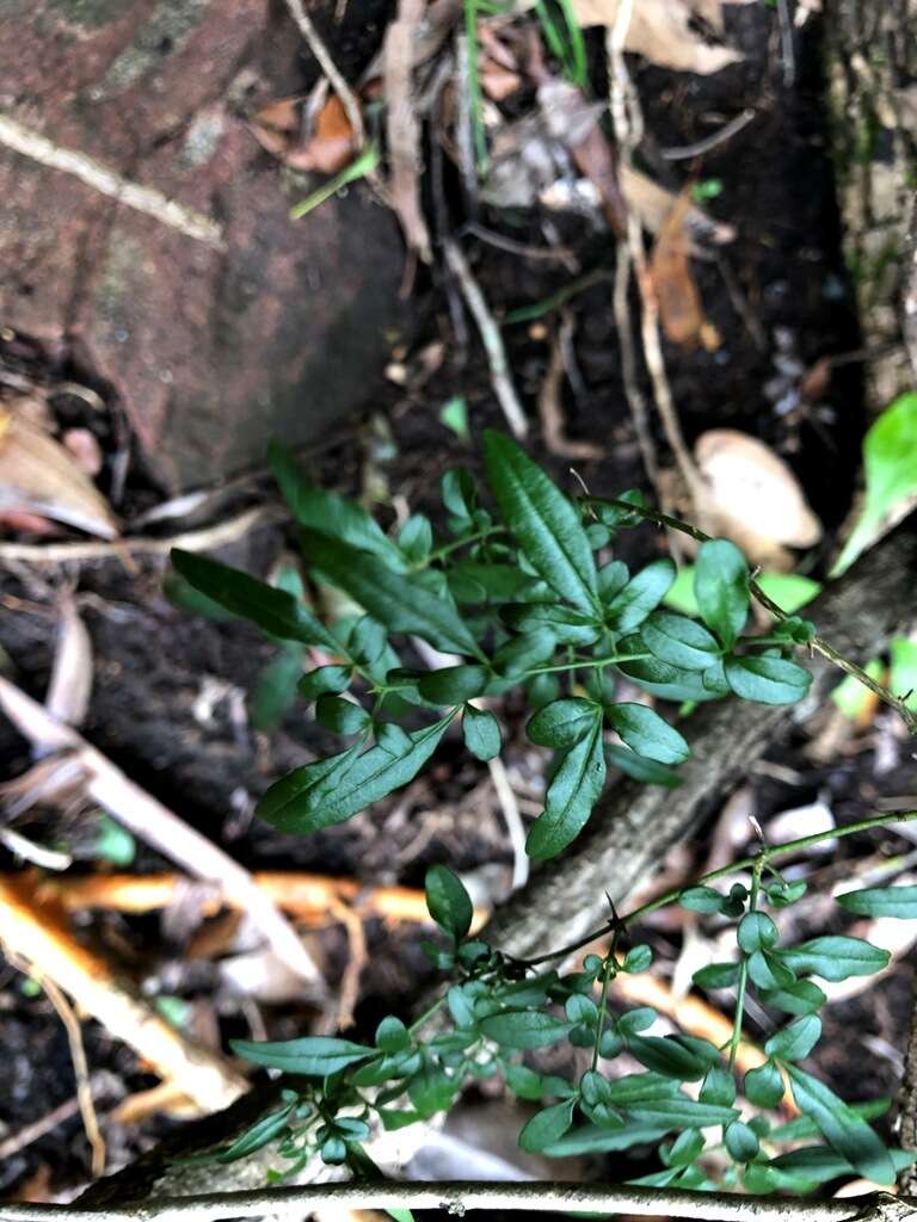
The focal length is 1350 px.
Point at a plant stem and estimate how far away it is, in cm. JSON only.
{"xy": [744, 970], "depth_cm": 21.7}
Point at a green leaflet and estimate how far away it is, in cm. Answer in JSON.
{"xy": [345, 782], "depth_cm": 21.3}
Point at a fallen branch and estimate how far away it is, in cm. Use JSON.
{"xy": [487, 339], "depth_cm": 36.4}
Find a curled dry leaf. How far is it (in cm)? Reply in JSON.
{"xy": [678, 283], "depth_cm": 36.7}
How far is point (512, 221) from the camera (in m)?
0.365
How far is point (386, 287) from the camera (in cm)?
35.8
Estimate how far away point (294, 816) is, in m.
0.212
